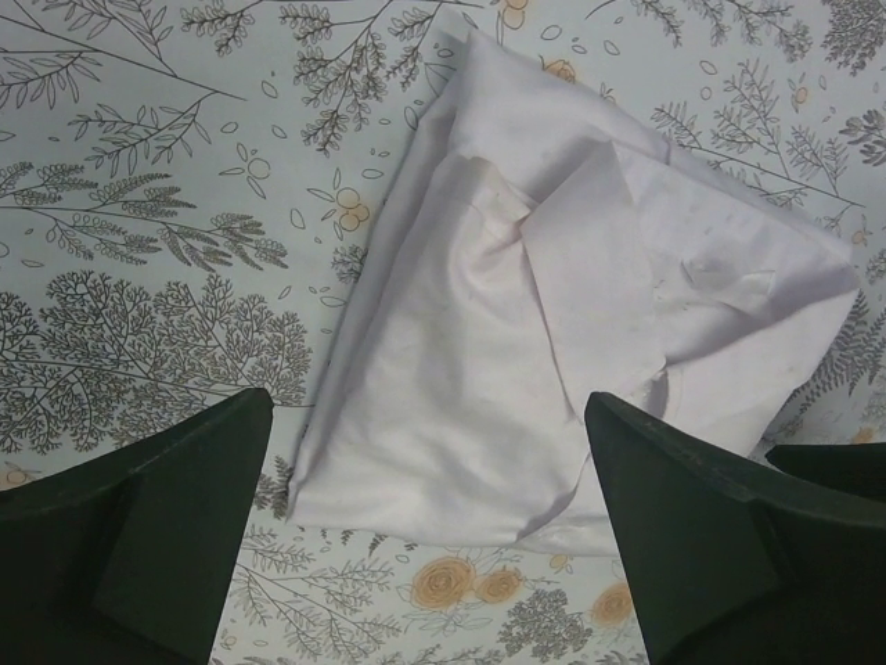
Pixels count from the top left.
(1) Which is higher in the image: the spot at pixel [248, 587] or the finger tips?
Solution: the finger tips
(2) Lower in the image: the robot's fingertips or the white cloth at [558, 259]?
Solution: the robot's fingertips
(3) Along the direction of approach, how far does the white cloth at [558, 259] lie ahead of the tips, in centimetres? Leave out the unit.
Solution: 8.2
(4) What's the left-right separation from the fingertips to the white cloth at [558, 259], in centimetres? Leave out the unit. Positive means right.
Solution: 5.1
